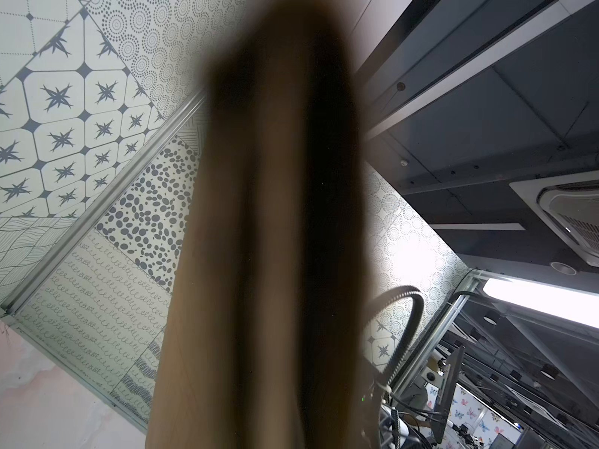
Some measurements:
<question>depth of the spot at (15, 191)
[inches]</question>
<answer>15.3</answer>
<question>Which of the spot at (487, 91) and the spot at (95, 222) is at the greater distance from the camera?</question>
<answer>spot at (487, 91)</answer>
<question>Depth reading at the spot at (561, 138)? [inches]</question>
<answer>96.1</answer>
